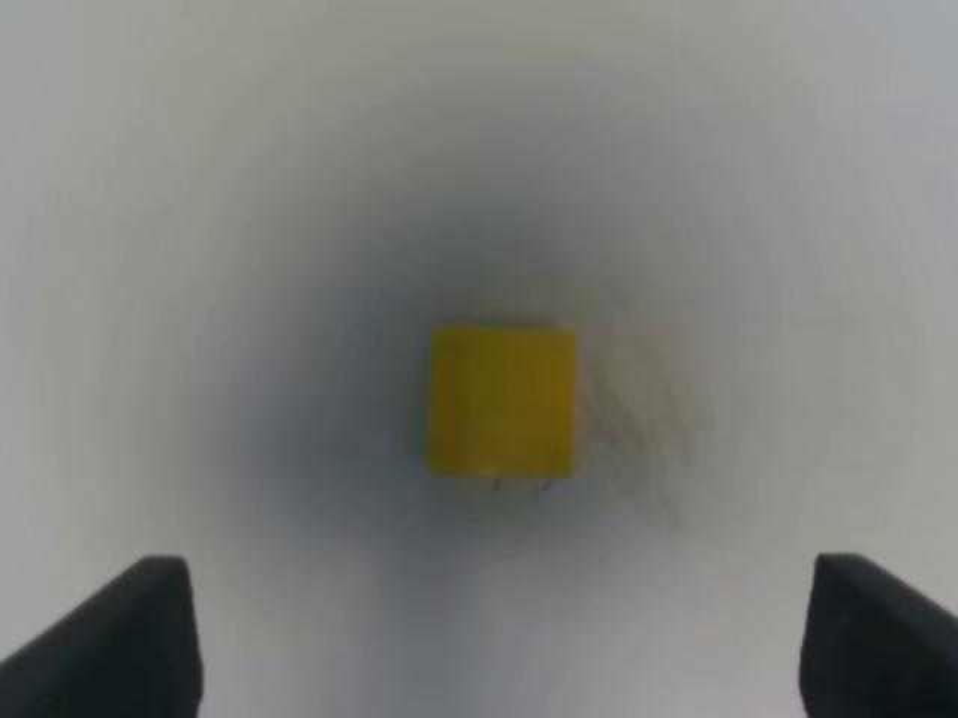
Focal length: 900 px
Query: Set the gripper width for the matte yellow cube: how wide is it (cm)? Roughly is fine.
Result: 4 cm
